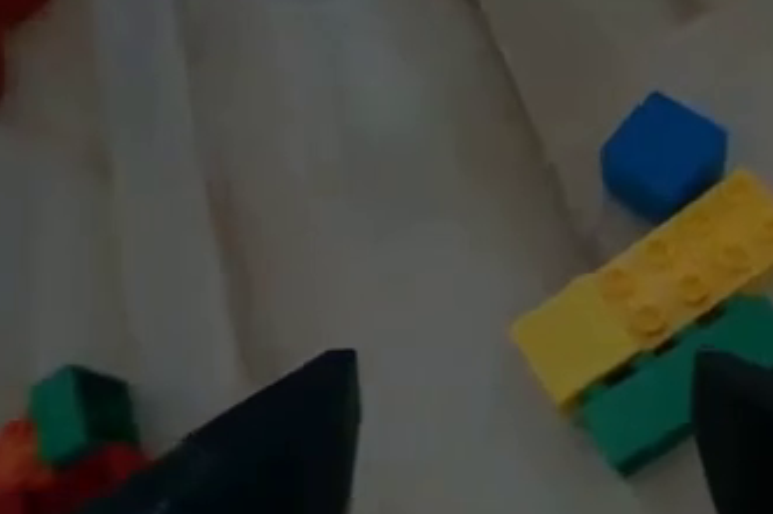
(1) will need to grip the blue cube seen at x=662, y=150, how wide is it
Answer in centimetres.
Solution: 3.4 centimetres
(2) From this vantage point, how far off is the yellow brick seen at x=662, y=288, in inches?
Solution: 9.3 inches
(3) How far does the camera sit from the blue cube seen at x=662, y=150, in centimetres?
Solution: 24.5 centimetres
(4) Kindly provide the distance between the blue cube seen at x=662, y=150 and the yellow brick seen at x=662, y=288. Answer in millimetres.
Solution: 45 millimetres
